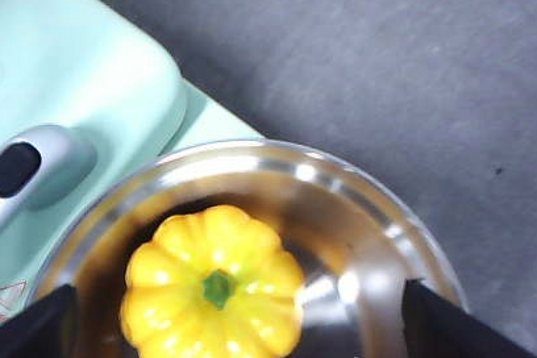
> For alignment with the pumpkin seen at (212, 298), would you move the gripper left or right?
left
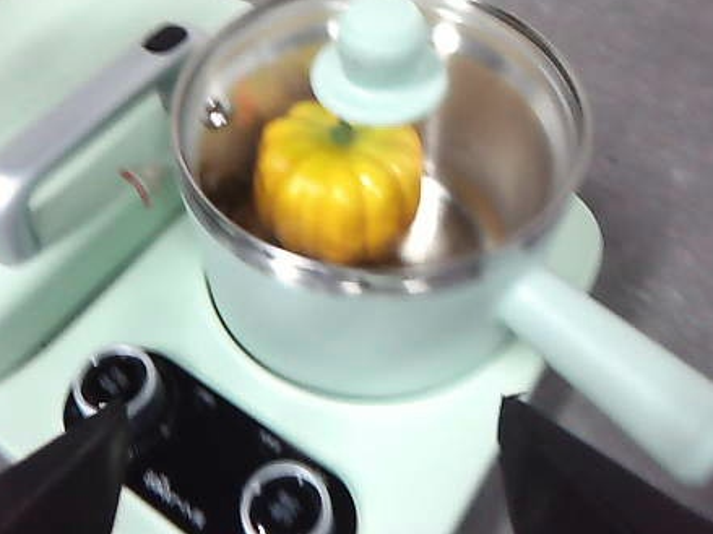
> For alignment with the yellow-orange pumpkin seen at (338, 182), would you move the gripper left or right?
right
